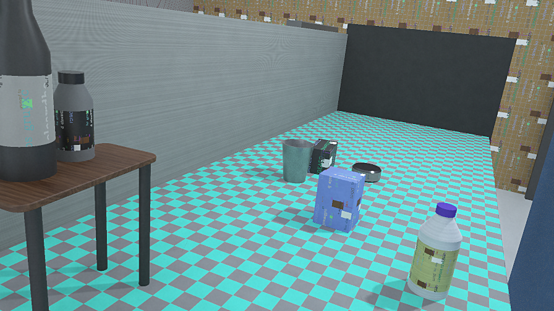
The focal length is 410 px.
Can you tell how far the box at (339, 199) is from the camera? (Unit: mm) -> 849
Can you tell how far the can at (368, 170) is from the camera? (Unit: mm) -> 1168
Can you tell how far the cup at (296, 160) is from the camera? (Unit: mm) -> 1081
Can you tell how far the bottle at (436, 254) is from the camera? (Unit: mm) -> 640
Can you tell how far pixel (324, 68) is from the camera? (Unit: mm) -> 1936
